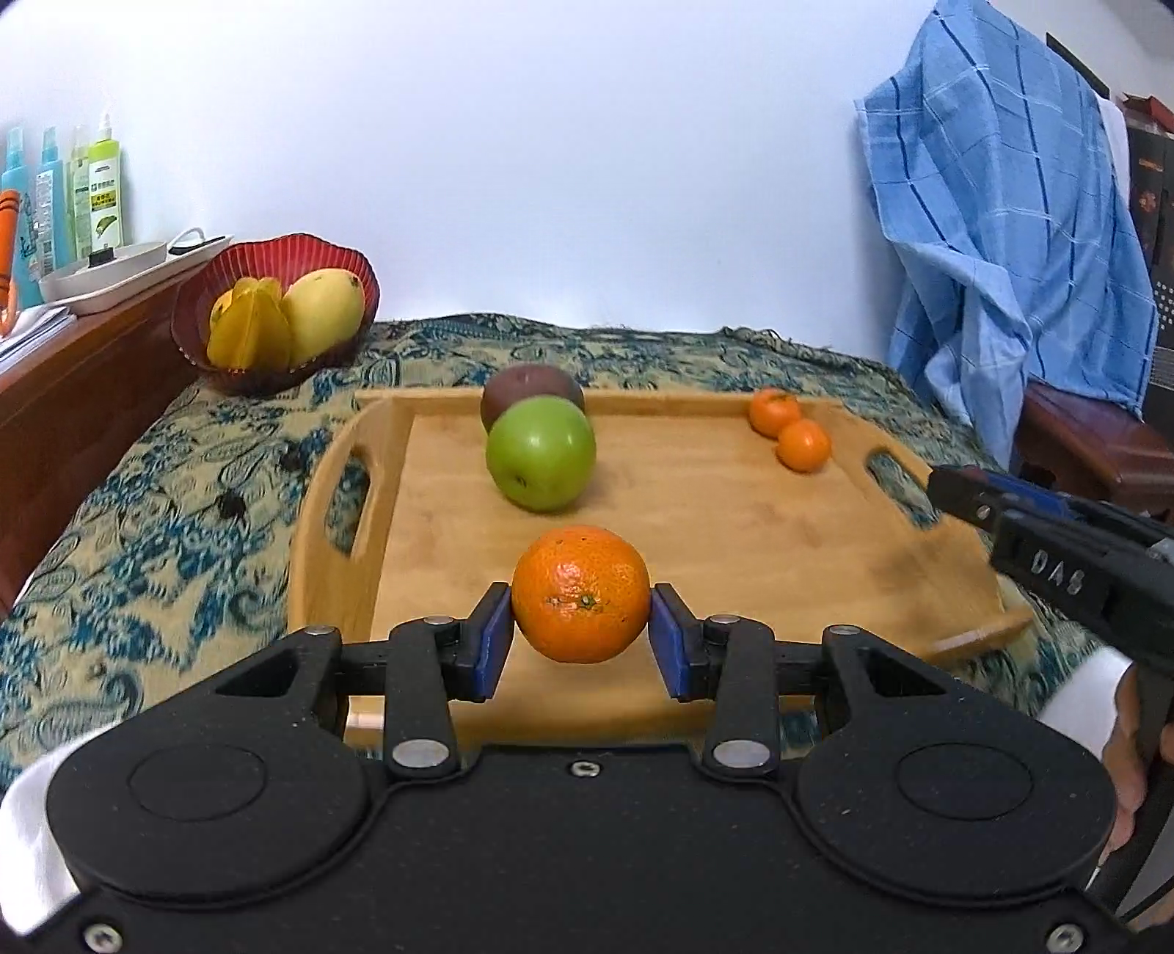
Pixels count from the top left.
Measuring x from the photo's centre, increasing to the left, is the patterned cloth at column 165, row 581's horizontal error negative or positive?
positive
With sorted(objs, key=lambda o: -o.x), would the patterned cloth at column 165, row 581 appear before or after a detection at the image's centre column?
after
